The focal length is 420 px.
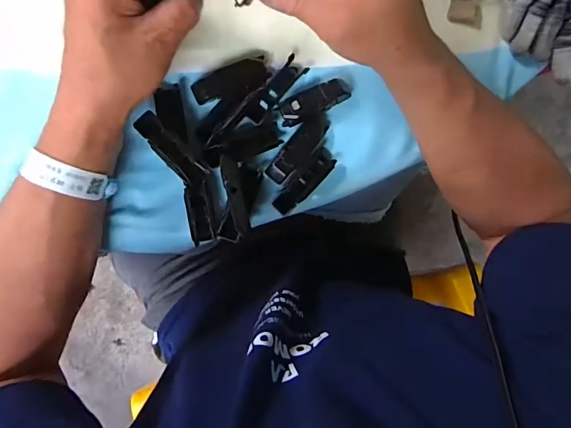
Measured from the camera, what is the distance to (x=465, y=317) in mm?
362

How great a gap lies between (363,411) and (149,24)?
0.28 meters

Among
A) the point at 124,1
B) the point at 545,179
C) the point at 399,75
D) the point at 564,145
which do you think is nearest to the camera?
the point at 124,1

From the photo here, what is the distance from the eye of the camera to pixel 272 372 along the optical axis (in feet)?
1.06

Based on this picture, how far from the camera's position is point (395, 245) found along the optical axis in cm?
65.8

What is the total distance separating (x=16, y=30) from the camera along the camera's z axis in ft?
1.13

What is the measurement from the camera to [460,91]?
1.010 ft

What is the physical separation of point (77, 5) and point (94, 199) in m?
0.13

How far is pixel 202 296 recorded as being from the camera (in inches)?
22.42

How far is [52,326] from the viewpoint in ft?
1.06

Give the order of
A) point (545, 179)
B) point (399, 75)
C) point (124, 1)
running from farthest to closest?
point (545, 179), point (399, 75), point (124, 1)

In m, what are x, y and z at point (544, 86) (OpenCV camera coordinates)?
(0.731, -0.361, 1.196)

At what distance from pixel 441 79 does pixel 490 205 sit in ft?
0.40

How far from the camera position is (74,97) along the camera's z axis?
0.951 feet

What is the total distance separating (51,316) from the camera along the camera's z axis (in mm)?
319

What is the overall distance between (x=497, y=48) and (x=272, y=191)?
247 millimetres

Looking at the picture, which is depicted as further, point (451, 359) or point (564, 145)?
point (564, 145)

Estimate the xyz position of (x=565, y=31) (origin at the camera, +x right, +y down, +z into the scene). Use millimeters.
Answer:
(247, -161, 374)

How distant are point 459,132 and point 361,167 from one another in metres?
0.09

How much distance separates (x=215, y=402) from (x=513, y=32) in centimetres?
39.9

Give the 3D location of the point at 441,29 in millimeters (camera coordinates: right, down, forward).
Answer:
(142, -168, 385)

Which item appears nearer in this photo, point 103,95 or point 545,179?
point 103,95

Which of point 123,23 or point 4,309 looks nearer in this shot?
point 123,23
